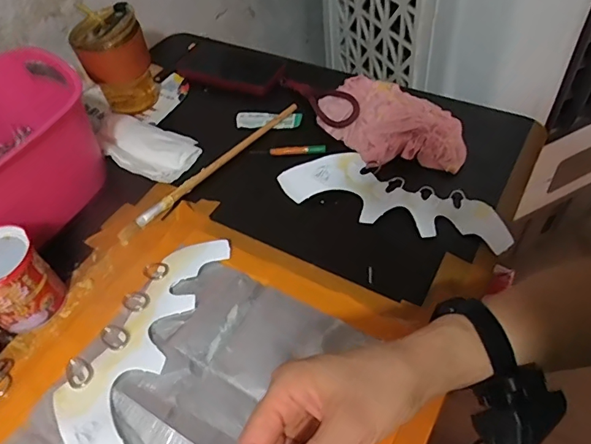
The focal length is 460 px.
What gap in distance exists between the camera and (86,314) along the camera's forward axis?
438 mm

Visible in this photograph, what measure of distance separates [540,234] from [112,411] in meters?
1.055

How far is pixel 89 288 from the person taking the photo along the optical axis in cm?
46.0

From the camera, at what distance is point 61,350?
0.417 m

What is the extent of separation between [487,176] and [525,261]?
774 millimetres

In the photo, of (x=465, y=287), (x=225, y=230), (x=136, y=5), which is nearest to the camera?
(x=465, y=287)

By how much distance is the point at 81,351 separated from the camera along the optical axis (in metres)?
0.412

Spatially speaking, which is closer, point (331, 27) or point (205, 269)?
point (205, 269)

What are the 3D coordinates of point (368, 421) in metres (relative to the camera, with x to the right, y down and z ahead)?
(0.041, 0.112, 0.260)

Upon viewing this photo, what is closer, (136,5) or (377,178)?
(377,178)

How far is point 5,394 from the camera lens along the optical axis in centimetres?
40.1

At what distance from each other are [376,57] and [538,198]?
436 millimetres

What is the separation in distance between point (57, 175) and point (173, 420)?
283 mm

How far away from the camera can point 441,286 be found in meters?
0.434

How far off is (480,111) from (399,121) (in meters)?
0.125

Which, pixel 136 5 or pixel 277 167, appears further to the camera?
pixel 136 5

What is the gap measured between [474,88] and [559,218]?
1.665 ft

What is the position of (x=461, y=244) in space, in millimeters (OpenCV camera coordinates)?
(163, 23, 456)

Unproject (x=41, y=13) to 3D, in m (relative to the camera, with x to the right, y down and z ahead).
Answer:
(-0.315, -0.258, 0.576)

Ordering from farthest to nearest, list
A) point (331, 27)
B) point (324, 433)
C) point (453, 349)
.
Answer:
point (331, 27) > point (453, 349) > point (324, 433)

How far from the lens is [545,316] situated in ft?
1.129

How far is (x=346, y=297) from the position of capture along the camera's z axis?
1.411 feet

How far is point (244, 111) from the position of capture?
617 mm
